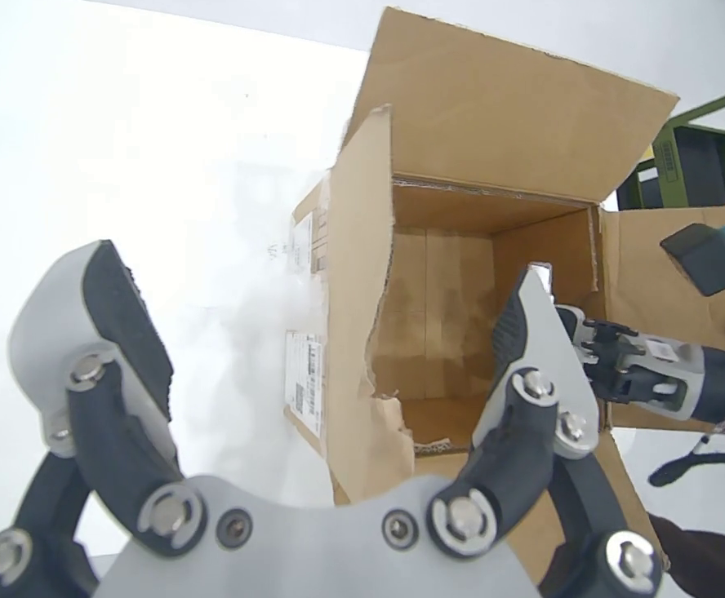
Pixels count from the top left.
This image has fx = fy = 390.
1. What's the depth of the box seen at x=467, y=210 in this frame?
17.3 inches
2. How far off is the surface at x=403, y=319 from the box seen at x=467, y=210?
6.2 inches
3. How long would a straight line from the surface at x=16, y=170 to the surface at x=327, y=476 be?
18.8 inches
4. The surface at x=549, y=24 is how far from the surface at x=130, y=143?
71.5 inches
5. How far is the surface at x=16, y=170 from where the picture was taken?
13.5 inches
